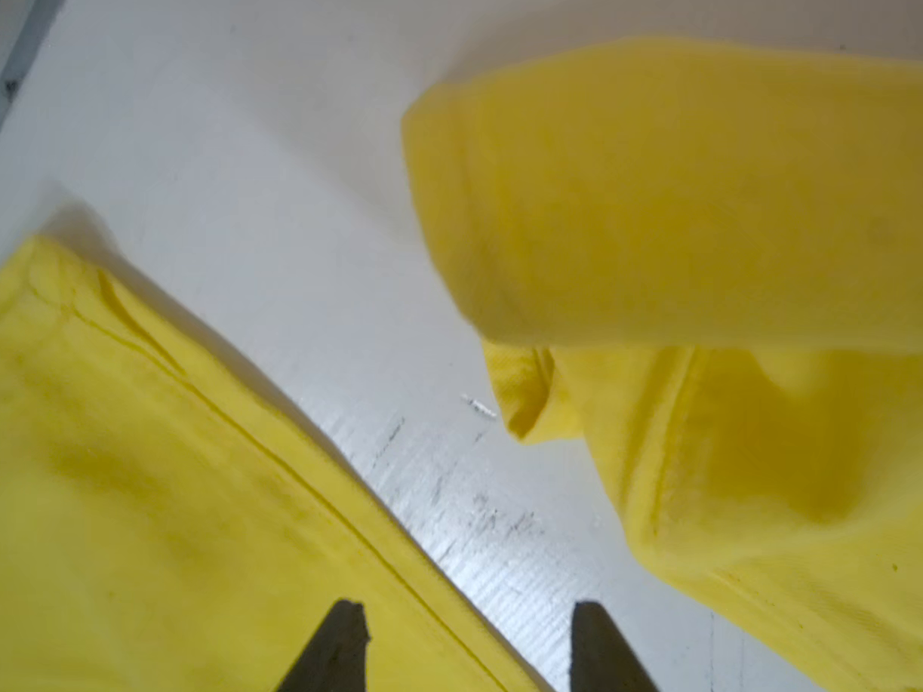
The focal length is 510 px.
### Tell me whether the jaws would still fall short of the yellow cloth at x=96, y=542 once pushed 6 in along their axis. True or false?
False.

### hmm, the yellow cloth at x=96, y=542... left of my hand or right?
Compared with the jaws, the yellow cloth at x=96, y=542 is off to the left.

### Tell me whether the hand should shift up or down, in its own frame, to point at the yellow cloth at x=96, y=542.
In the tool frame, the vertical direction toward the yellow cloth at x=96, y=542 is down.

